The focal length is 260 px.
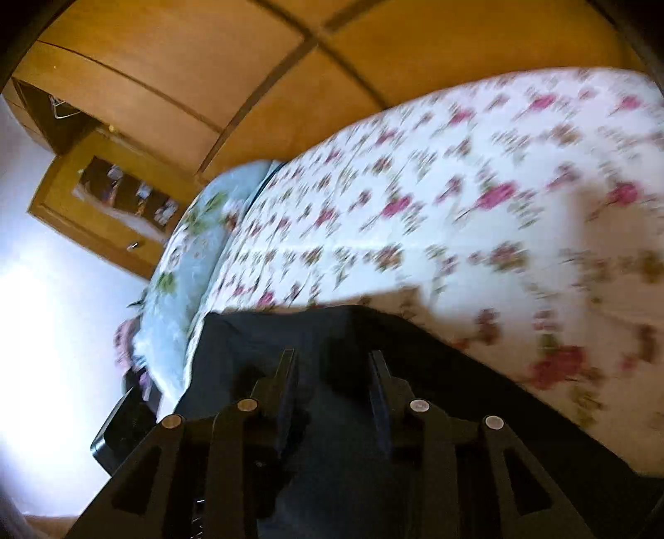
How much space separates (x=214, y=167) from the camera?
0.719 m

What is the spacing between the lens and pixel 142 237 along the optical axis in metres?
1.374

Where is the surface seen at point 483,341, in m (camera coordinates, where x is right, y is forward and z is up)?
(0.090, 0.128, -0.031)

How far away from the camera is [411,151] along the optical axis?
9.59 inches

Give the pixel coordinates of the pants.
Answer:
(257, 332)

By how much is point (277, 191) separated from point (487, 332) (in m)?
0.459

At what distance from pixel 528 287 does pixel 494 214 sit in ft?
0.204

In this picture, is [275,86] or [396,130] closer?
[396,130]

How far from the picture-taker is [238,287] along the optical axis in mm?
410

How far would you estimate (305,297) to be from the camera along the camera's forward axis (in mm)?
268

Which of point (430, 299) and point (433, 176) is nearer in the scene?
point (430, 299)

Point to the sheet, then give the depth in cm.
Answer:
(457,207), 17.8 cm

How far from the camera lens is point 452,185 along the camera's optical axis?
0.188m

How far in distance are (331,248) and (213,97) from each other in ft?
1.605

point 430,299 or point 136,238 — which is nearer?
point 430,299

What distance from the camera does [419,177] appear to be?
0.220 metres

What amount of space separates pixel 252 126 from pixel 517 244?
1.905ft

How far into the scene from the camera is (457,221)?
0.174 metres

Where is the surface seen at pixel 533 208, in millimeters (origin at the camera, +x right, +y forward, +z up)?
(140, 127, 54)
